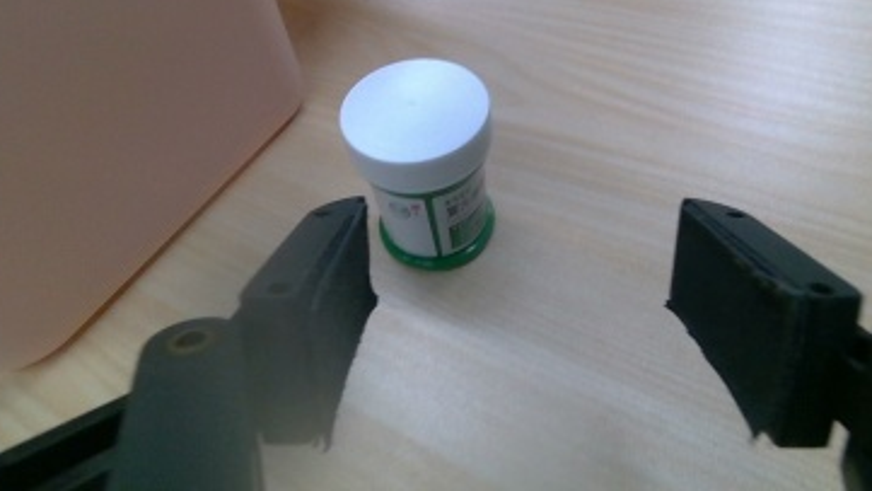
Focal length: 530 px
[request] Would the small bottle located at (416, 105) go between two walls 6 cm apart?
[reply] Yes.
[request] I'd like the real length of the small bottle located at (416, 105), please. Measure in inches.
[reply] Probably 2.5 in.
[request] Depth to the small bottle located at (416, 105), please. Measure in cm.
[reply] 13.7 cm from the camera.
